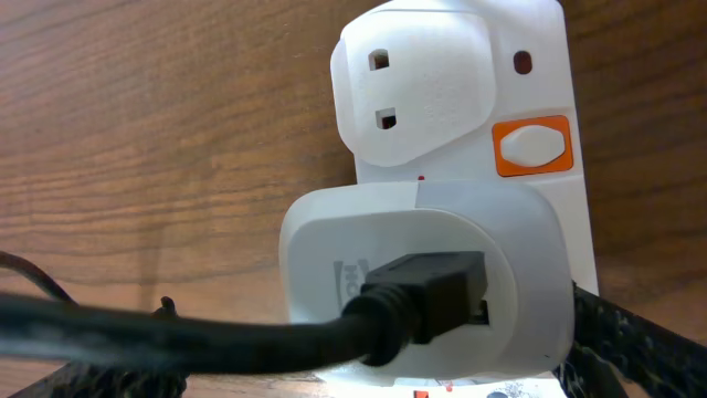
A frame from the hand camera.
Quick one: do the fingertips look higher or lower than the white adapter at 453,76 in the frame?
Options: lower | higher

lower

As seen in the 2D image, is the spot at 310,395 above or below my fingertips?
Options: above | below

below

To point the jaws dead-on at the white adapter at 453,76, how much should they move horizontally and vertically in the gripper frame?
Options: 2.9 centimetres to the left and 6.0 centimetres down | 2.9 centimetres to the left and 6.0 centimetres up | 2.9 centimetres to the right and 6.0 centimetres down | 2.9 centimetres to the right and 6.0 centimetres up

2.9 centimetres to the right and 6.0 centimetres up

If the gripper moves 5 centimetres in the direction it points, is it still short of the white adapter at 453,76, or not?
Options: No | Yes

No

